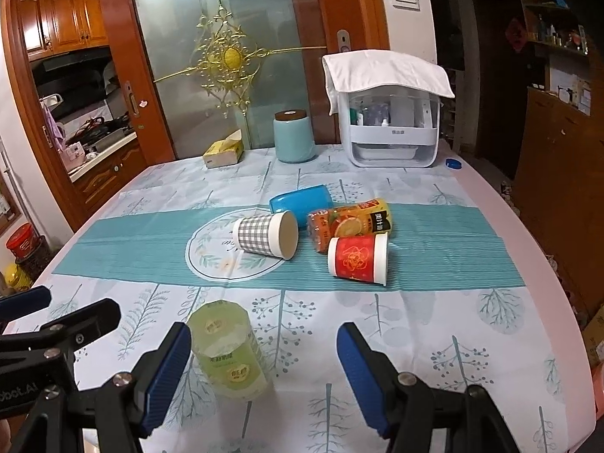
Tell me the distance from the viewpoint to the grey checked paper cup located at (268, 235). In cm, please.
37.3
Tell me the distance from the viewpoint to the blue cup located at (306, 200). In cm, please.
42.5
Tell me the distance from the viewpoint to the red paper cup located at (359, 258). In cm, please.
31.2
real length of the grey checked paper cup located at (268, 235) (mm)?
101
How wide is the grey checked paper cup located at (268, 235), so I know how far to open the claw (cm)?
5.9
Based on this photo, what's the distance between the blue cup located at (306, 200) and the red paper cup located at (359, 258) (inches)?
6.1
